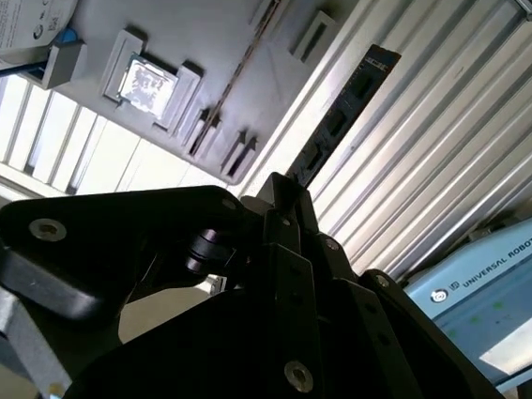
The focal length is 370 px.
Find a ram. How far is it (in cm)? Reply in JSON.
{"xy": [348, 105], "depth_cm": 14.2}
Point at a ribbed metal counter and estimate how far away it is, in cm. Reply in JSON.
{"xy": [455, 128], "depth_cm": 31.9}
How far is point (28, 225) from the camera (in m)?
0.071
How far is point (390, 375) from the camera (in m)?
0.070
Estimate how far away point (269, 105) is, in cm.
30.2
